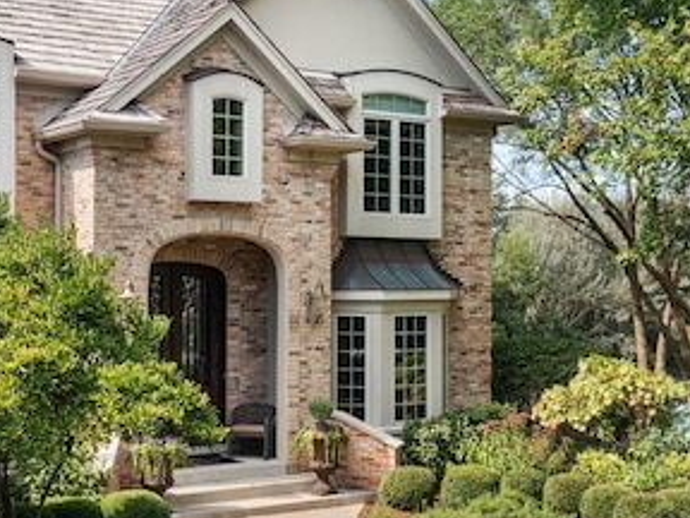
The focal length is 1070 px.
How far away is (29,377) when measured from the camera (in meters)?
9.88

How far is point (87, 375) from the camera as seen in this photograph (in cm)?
1032

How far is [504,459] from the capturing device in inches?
641

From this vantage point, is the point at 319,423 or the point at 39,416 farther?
the point at 319,423

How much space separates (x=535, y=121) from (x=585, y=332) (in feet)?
36.0

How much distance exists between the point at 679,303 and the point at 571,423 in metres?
4.71

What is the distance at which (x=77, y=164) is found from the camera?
16.7 m

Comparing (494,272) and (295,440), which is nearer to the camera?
(295,440)

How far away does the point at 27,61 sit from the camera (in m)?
17.2

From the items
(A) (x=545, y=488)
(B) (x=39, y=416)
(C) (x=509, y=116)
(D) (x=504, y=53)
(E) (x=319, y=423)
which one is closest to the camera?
(B) (x=39, y=416)

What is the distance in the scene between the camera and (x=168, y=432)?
16110mm

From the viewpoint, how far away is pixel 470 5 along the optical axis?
97.2ft

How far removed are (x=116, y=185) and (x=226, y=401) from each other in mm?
4485

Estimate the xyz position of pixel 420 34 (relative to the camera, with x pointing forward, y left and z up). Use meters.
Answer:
(21.16, -1.47, 4.38)

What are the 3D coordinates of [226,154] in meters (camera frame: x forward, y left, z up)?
(17.29, 1.91, 1.67)

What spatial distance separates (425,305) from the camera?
19.6 meters

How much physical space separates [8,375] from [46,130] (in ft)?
26.3

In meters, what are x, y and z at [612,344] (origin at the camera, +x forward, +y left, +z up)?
(30.91, -7.71, -2.47)

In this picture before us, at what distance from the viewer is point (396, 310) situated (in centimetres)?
1910

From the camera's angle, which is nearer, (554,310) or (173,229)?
(173,229)

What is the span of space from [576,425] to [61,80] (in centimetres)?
984

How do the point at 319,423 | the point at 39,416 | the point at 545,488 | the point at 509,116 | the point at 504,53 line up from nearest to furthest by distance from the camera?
the point at 39,416
the point at 545,488
the point at 319,423
the point at 509,116
the point at 504,53

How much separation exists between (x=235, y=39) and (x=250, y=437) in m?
6.56
